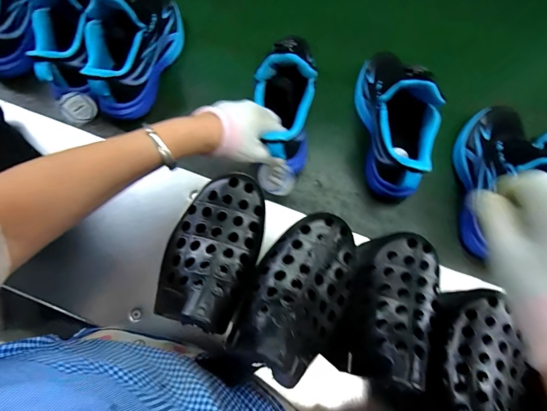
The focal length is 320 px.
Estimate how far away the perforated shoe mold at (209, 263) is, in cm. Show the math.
Opposite edges: (239, 173), (185, 324)
True span ≈ 14.0 cm
Span in the image = sqrt((239 - 185)^2 + (324 - 173)^2) = 160 px
Distance from the camera = focal length * true span / span in the image = 320 * 14.0 / 160 = 28.0 cm
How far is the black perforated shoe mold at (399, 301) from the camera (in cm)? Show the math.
Opposite edges: (402, 232), (389, 379)
True span ≈ 14.3 cm
Span in the image = sqrt((402 - 389)^2 + (379 - 232)^2) = 148 px
Distance from the camera = focal length * true span / span in the image = 320 * 14.3 / 148 = 30.9 cm
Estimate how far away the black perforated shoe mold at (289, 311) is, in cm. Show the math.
Opposite edges: (341, 218), (250, 361)
True span ≈ 13.7 cm
Span in the image = sqrt((341 - 250)^2 + (361 - 218)^2) = 169 px
Distance from the camera = focal length * true span / span in the image = 320 * 13.7 / 169 = 25.9 cm
